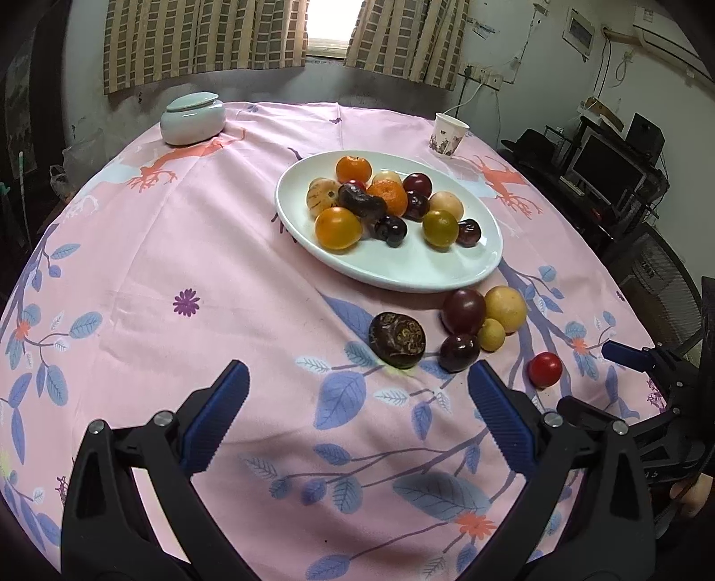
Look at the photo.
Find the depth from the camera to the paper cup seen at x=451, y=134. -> about 452mm
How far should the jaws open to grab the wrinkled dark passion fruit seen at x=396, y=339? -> about 42mm
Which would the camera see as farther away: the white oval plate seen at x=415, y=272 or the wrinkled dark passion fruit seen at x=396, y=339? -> the white oval plate
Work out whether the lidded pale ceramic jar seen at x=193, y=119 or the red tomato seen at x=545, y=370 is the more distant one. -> the lidded pale ceramic jar
